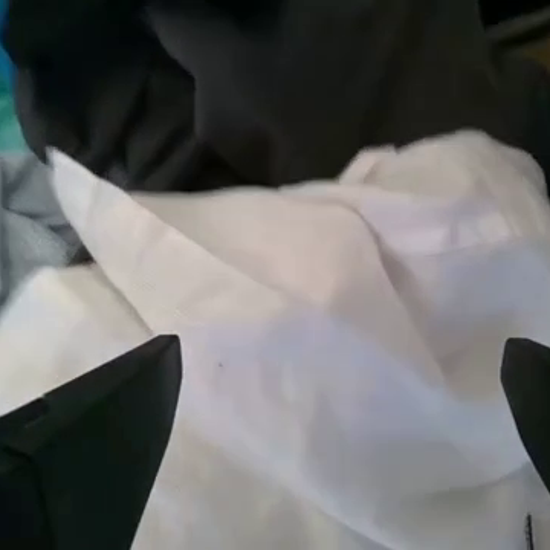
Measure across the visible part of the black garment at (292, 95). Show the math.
True span ≈ 28.8 cm
Edges: (17, 95), (541, 95)
Span in pixels = 541 - 17 = 524 px
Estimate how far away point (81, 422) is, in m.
0.07
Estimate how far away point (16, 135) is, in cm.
38.4
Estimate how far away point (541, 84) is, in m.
0.27
